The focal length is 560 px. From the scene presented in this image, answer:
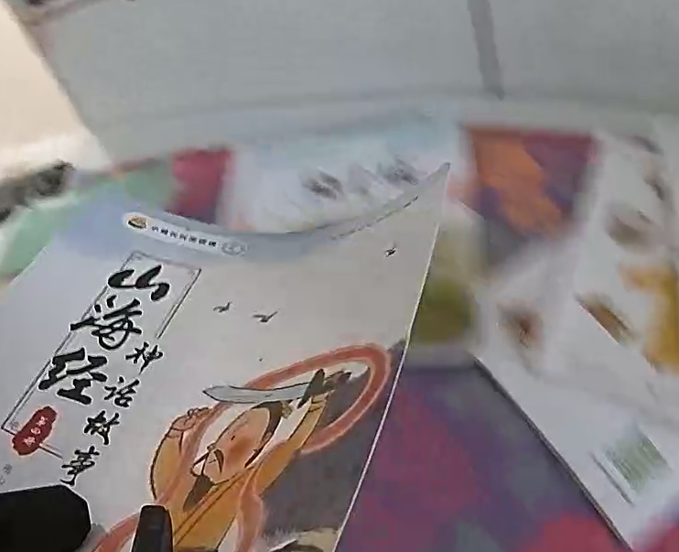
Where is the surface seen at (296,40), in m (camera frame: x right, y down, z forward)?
(-0.029, -0.217, 0.489)

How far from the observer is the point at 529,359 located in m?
0.270

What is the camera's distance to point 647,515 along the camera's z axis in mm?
204

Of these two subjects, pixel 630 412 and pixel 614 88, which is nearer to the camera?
pixel 630 412

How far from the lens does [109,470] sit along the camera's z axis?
143 mm

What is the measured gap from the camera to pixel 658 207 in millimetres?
317

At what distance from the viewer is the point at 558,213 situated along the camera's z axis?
1.099ft

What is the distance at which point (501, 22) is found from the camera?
1.357 feet

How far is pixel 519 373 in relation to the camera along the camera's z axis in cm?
26.6

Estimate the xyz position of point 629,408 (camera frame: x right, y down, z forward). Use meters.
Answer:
(0.141, 0.055, 0.239)

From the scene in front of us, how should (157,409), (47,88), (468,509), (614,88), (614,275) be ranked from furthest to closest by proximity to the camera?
(47,88) → (614,88) → (614,275) → (468,509) → (157,409)

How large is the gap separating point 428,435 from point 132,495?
0.159 meters

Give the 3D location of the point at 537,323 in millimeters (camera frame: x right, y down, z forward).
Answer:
(104, 21, 282)

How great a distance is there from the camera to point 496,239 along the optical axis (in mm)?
331

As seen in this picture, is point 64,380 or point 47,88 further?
point 47,88

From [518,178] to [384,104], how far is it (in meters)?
0.176

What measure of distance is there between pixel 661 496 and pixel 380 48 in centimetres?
40.2

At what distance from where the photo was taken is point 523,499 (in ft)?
0.747

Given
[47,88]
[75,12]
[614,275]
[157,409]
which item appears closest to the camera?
[157,409]

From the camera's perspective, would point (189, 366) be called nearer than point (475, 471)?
Yes

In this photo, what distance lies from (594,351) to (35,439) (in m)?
0.252

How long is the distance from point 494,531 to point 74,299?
7.76 inches

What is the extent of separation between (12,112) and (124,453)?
182.5 centimetres
